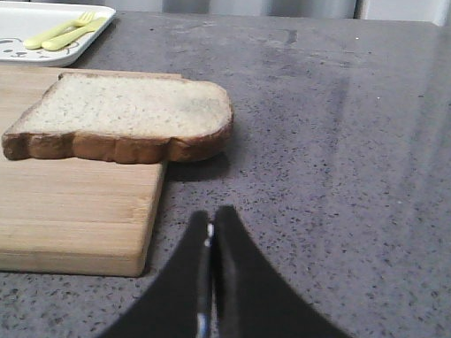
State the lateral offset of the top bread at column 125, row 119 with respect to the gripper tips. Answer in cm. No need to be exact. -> Left 6 centimetres.
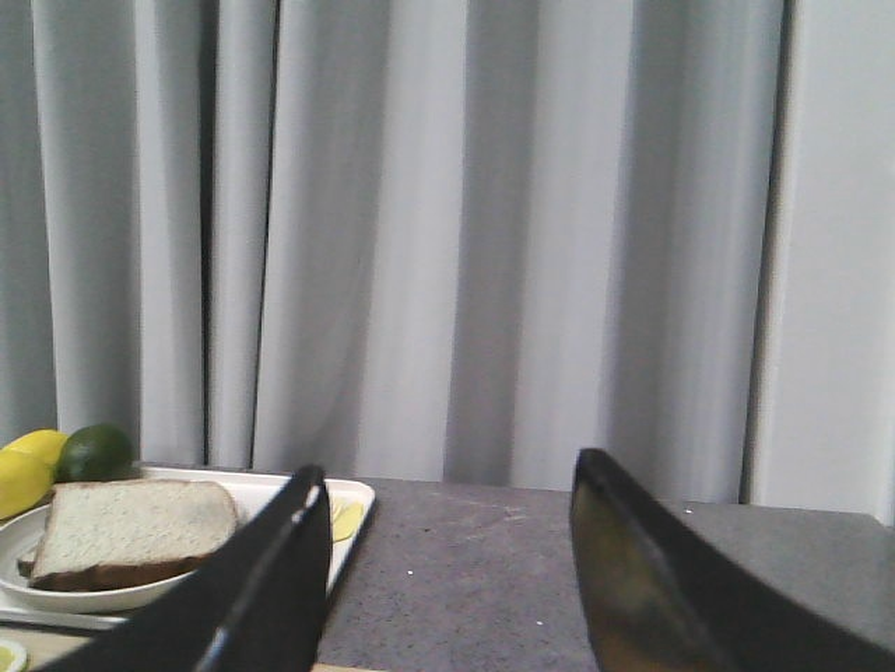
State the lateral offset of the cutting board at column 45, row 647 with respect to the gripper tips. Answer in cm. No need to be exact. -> Left 26 centimetres.
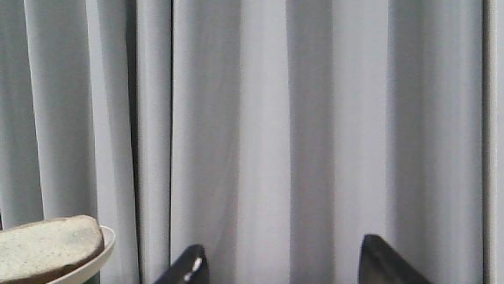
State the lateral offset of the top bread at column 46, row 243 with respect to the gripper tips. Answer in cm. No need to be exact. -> Left 26 centimetres.
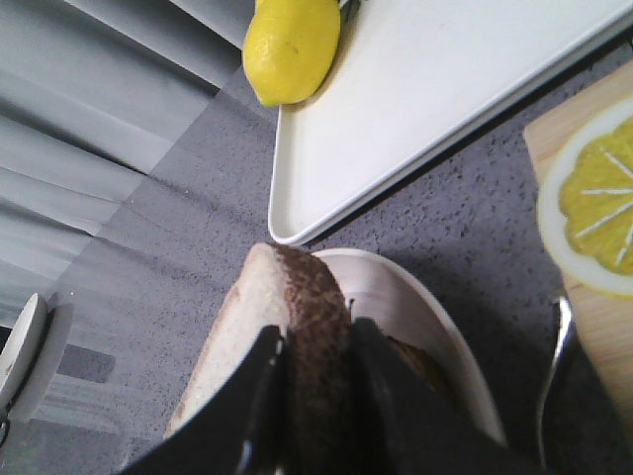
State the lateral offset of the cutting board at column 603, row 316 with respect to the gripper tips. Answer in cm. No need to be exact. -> Right 7 centimetres.
